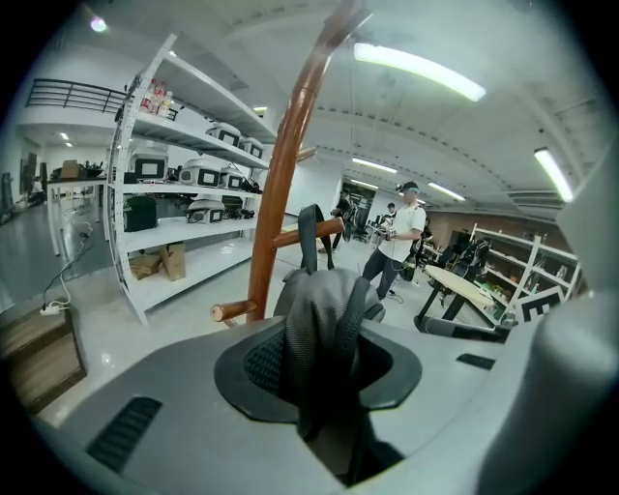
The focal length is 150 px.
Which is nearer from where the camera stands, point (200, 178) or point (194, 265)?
point (200, 178)

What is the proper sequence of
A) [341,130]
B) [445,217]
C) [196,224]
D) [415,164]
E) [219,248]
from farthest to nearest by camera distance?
[445,217]
[415,164]
[341,130]
[219,248]
[196,224]

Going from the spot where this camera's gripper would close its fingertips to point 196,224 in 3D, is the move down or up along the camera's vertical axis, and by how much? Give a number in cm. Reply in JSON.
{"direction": "up", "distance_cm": 26.7}

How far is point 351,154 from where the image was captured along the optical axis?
3.932 metres

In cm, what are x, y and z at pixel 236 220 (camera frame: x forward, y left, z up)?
(181.1, 99.7, 33.5)

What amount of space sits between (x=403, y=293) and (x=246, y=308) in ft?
9.741

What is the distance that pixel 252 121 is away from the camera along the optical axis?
4.034ft

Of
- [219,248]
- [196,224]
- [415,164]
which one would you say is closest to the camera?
[196,224]

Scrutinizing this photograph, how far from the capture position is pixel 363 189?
5479 mm

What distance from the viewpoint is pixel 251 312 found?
0.206 metres

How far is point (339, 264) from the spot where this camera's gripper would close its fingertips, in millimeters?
2969

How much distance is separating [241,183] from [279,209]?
1816 millimetres

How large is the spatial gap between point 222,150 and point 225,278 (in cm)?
142.5

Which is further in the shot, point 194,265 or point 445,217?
point 445,217

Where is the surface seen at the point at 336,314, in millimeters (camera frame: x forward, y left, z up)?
(92, -17, -46)

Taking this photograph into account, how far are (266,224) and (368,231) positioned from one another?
628.6 centimetres

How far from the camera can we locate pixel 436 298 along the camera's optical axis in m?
2.440

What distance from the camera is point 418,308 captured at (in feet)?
6.400

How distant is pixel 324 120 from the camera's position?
2.278 meters

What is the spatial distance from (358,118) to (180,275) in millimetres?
3404

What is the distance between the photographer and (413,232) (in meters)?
1.413

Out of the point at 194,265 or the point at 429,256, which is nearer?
the point at 194,265

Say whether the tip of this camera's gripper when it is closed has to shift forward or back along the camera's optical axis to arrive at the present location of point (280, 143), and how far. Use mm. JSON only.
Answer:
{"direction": "forward", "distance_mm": 35}

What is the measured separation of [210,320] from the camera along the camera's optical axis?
1.011 metres

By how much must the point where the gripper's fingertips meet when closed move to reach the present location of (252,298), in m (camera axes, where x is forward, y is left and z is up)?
(0.088, 0.093, -0.023)

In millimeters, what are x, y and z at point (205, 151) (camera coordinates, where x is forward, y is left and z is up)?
(1265, 1195, 1074)

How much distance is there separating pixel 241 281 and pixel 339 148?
428.3cm
